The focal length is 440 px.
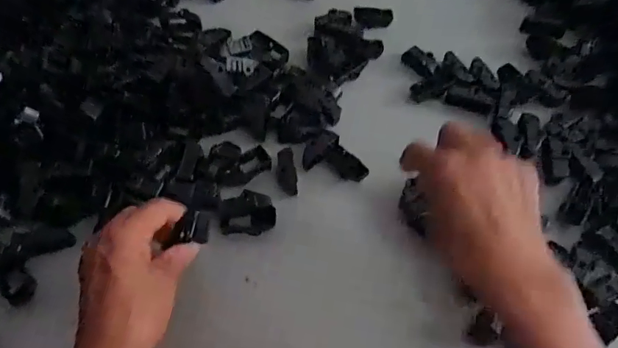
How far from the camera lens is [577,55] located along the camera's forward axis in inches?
19.31

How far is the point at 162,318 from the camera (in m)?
0.284

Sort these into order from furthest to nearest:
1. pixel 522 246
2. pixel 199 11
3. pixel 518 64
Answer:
1. pixel 199 11
2. pixel 518 64
3. pixel 522 246

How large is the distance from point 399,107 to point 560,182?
161 mm

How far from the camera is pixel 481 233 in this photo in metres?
0.282

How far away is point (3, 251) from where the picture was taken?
37.3cm

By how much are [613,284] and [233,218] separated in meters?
0.311

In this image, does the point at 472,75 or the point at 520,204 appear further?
the point at 472,75

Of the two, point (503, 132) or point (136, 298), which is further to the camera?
point (503, 132)

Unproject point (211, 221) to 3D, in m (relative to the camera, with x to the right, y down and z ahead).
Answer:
(-0.085, 0.041, 0.383)

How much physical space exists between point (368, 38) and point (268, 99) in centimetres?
13.8

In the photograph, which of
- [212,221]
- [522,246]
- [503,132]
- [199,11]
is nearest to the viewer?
[522,246]

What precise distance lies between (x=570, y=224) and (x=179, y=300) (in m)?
0.338

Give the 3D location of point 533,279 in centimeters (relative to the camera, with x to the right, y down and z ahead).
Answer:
(12.9, 6.1, 26.4)

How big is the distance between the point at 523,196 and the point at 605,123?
0.221 metres

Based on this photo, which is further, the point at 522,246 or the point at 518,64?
the point at 518,64

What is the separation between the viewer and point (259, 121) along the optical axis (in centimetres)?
45.2

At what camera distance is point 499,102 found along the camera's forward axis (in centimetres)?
45.9

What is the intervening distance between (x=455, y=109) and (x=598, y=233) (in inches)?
6.54

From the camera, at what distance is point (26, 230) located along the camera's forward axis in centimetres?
37.9

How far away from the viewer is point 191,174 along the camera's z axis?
414mm

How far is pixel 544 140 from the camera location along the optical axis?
17.01 inches

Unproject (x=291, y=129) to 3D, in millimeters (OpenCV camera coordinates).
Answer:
(-18, -45, 446)
